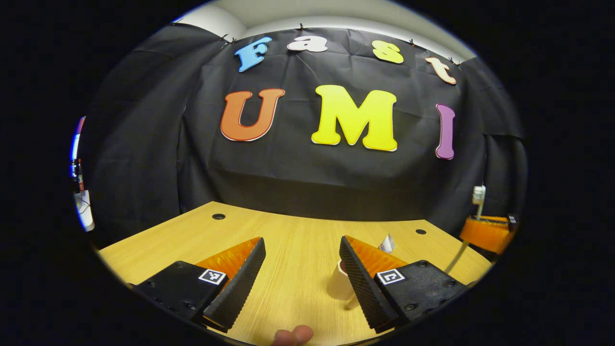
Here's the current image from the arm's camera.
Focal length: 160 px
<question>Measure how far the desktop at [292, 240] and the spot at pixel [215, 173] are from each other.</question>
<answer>23 inches</answer>
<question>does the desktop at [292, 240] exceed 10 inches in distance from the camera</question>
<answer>yes</answer>
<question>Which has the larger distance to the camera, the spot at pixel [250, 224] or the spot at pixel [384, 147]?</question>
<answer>the spot at pixel [384, 147]</answer>
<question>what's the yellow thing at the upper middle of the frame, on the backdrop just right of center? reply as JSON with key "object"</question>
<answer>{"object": "letter M"}</answer>
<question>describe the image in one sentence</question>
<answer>A fisheye view over a light wood table shows two black and orange gripper fingers with square markers, a cup between them, and a black cloth backdrop with colorful letters reading "Fast UMI".</answer>
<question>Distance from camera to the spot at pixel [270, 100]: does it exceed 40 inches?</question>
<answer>no</answer>
